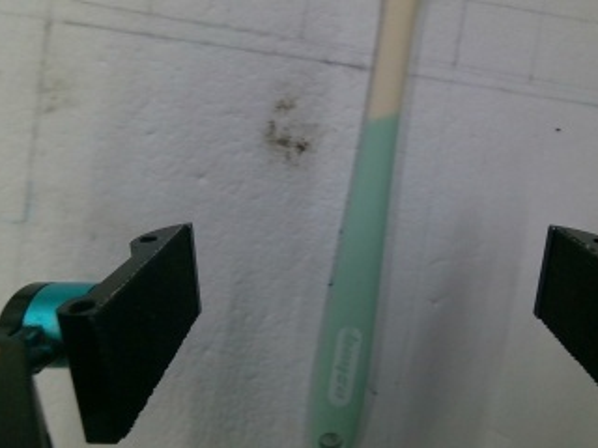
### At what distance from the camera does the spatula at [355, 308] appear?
127mm

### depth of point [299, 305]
129mm

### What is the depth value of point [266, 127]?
126mm

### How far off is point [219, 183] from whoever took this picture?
128mm

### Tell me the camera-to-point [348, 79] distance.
124mm

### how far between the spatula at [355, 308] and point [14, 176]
115mm

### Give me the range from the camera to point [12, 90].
132mm

